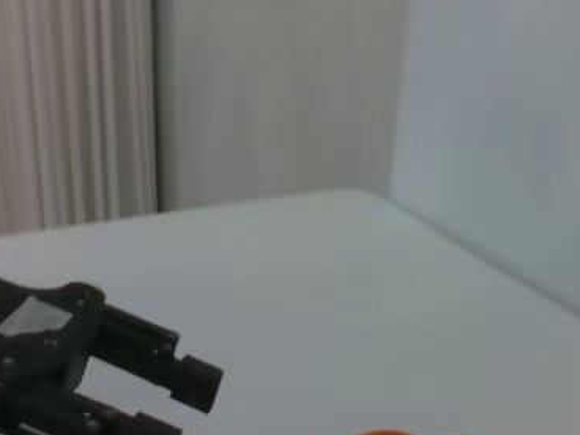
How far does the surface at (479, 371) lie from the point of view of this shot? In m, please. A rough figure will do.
0.52 meters
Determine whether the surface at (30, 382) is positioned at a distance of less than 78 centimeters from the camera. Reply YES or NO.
YES
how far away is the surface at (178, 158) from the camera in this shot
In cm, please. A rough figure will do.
160 centimeters
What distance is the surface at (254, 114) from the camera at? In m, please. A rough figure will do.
1.27 meters
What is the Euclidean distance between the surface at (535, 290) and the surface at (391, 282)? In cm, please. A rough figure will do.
9 centimeters
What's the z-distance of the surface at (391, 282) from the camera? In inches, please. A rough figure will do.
25 inches
